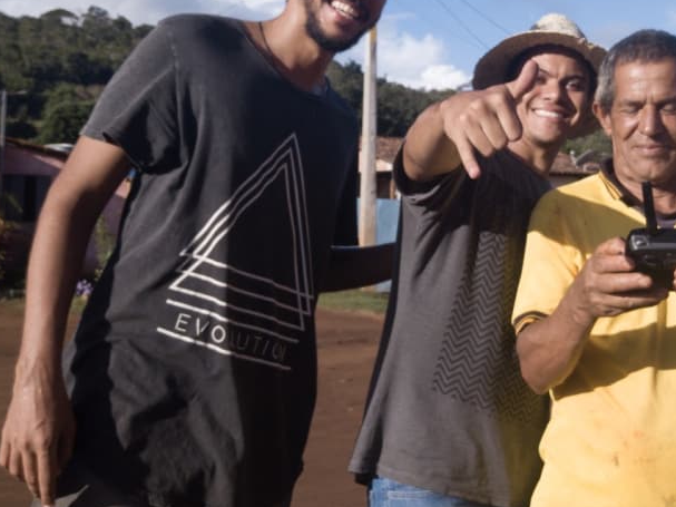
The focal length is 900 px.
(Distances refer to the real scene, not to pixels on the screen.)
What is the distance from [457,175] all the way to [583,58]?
2.69 ft

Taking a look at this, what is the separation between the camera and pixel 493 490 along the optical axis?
2082mm

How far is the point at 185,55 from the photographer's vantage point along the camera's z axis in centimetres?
204

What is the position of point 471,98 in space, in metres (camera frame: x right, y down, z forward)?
(0.26, -0.31, 1.75)

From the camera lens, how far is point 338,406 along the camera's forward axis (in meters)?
8.33

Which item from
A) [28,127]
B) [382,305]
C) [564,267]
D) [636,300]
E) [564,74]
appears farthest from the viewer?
[28,127]

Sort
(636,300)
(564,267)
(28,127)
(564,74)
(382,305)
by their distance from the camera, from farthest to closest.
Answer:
(28,127) > (382,305) > (564,74) > (564,267) > (636,300)

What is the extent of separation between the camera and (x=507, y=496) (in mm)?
2093

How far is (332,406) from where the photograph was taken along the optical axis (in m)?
8.35

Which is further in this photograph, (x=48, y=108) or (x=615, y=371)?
(x=48, y=108)

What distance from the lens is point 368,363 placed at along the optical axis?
10445 millimetres

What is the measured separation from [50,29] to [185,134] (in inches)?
2311

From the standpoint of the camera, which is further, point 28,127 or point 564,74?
point 28,127

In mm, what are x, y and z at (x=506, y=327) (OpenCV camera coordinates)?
(405, 177, 2155)

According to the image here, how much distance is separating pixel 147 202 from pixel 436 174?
648 mm

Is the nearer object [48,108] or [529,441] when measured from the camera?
[529,441]

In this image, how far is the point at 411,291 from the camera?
220 centimetres

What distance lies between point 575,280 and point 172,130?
935 mm

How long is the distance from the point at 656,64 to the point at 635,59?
0.05 meters

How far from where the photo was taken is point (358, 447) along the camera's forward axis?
7.37 feet

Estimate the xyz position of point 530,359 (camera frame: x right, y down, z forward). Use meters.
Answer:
(0.41, 0.23, 1.91)

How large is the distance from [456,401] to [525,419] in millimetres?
187

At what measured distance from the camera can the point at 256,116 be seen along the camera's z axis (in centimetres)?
207
